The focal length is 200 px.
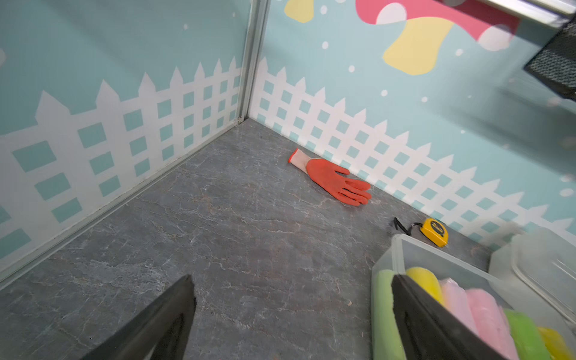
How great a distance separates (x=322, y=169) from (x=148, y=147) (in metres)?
0.380

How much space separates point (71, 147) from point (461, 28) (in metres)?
0.679

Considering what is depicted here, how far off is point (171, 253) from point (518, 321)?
50.5 cm

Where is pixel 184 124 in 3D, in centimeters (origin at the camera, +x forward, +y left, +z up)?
(44.7, 23.5, 10.6)

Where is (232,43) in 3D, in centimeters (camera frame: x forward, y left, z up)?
(47.3, 13.6, 29.0)

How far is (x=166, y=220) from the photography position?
1.052 feet

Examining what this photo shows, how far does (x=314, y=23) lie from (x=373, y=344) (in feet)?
1.943

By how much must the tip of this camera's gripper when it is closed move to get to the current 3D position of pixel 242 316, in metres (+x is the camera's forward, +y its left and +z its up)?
(0.171, 0.064, -0.126)

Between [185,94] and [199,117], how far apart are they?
7.9 centimetres

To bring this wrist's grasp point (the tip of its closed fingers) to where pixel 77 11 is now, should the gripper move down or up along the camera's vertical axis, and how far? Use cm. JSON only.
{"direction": "up", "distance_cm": 21.5}

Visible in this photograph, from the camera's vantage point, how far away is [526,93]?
1.329ft

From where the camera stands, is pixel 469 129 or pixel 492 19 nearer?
pixel 492 19

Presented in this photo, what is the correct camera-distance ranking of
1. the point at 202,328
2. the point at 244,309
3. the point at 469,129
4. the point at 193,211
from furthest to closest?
the point at 469,129
the point at 193,211
the point at 244,309
the point at 202,328

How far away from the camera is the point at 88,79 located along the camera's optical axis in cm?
25.1

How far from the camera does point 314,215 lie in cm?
42.6

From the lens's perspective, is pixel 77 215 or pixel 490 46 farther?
pixel 490 46

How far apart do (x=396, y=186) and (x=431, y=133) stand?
0.546ft

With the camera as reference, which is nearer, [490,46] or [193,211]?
[193,211]

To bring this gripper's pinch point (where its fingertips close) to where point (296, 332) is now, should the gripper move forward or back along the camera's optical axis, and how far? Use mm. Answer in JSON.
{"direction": "forward", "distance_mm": 178}

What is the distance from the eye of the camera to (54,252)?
9.79 inches

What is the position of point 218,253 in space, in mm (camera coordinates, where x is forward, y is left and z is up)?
(311, 111, -115)

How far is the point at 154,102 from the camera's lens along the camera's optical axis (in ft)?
1.154

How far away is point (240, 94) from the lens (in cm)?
59.7

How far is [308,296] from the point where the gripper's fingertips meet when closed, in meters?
0.251

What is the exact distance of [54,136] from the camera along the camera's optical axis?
24.5 centimetres

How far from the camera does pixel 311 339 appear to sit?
0.274 meters

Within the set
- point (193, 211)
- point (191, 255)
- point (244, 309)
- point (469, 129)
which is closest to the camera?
point (244, 309)
